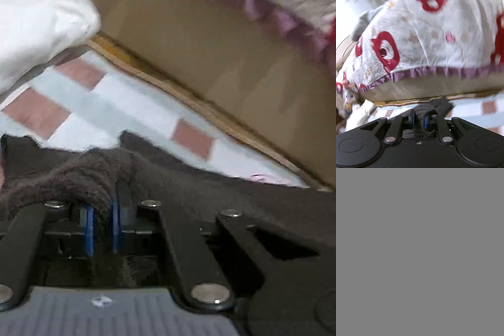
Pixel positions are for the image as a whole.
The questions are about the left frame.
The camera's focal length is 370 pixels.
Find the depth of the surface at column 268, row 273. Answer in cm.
Estimated at 7.4 centimeters.
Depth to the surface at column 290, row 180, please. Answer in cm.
Its depth is about 64.0 centimeters.
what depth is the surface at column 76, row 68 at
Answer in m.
Maybe 0.540 meters.
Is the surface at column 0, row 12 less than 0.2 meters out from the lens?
No.
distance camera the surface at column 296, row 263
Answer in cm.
Depth: 7.7 centimeters.
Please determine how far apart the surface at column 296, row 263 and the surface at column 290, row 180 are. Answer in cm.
I get 59.4 centimeters.
